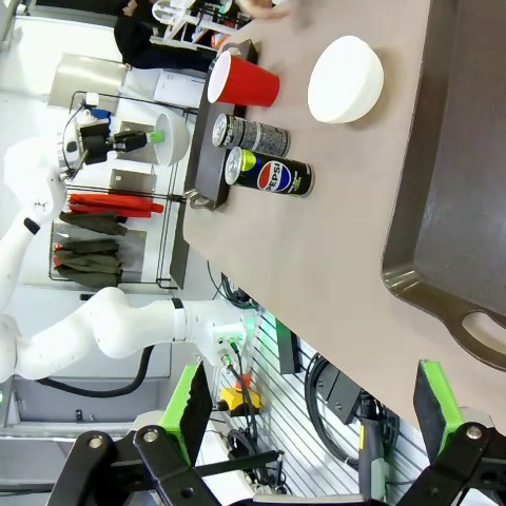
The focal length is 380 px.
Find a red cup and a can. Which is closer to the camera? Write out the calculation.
Red cup: pixel (241, 83), depth ~ 59.6 cm
Can: pixel (267, 173), depth ~ 49.0 cm
Comparison: 49.0 < 59.6
Closer: can
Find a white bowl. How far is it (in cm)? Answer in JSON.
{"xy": [347, 78], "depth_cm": 40.0}
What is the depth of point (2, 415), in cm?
277.2
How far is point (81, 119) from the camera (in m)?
0.634
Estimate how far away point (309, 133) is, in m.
0.549
